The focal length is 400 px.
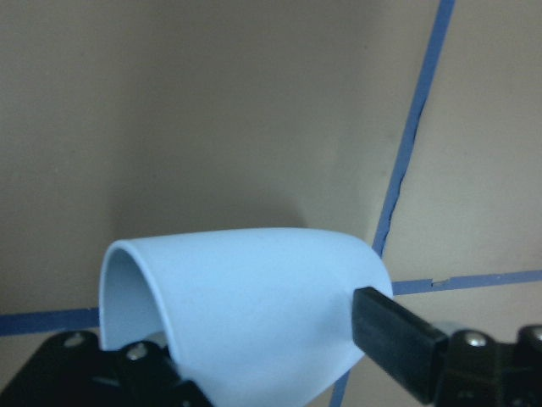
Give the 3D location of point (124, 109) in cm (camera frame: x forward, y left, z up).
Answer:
(15.3, 5.9, 3.6)

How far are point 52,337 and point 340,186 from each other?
0.473 ft

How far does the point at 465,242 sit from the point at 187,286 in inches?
8.20

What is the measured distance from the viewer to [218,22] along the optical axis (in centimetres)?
15.6

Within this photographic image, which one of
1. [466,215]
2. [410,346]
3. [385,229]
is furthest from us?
[466,215]

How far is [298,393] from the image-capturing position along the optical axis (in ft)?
0.449

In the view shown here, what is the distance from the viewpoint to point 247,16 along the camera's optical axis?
160 millimetres

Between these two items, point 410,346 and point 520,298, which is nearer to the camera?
point 410,346

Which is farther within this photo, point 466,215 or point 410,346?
point 466,215

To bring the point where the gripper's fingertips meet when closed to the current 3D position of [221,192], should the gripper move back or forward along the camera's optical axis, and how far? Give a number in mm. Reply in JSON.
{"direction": "forward", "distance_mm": 21}

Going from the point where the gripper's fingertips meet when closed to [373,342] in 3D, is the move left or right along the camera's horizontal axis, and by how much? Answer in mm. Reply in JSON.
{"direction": "right", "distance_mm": 22}

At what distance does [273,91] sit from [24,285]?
0.130 metres

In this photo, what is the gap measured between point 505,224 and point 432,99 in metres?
0.119

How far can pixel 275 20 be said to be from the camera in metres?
0.165

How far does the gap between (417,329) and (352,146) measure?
10.6 centimetres

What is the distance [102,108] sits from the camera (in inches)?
5.89

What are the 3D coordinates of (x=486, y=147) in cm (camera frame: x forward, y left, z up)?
(24.1, -12.7, 3.3)

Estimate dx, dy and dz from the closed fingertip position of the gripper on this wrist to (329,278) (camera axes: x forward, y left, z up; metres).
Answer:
(-0.008, -0.008, 0.010)

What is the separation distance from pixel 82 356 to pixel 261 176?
10.7 cm

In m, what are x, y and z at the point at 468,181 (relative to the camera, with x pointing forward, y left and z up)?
(0.244, -0.118, 0.013)

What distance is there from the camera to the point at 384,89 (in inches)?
7.77

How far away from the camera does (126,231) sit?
0.168 meters

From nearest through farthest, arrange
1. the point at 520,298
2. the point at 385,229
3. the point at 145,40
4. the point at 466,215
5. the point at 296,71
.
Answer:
the point at 145,40 < the point at 296,71 < the point at 385,229 < the point at 466,215 < the point at 520,298

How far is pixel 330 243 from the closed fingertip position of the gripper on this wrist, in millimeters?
26

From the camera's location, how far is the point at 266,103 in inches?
6.89

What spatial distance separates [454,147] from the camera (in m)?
0.230

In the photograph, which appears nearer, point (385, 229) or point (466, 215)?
point (385, 229)
